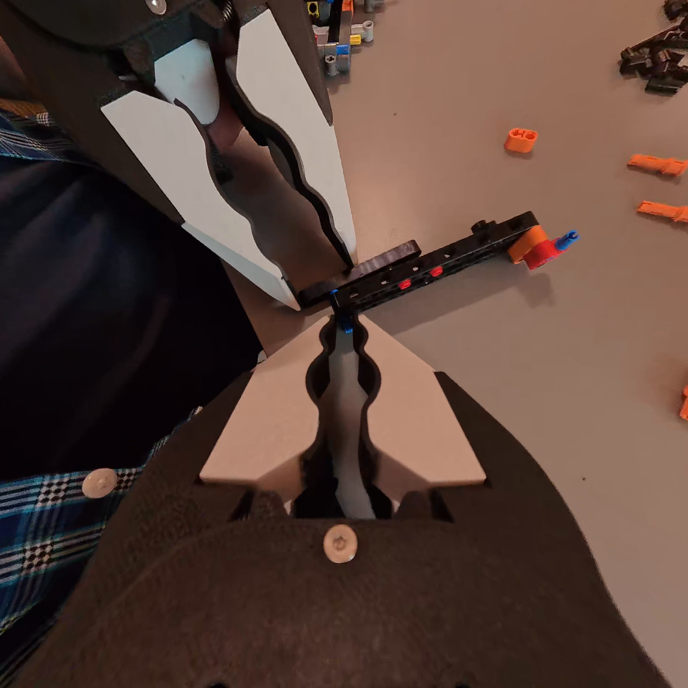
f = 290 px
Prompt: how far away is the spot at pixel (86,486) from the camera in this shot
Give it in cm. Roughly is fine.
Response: 11

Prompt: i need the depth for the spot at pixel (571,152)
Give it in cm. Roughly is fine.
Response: 17

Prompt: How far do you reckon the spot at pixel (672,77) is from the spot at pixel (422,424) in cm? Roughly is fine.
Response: 26

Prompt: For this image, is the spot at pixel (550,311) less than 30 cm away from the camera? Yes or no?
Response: Yes.

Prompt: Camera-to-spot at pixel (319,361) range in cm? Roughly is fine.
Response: 10

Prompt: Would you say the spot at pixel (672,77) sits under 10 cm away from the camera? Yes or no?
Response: No.

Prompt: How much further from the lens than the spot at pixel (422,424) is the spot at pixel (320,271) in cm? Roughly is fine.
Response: 9

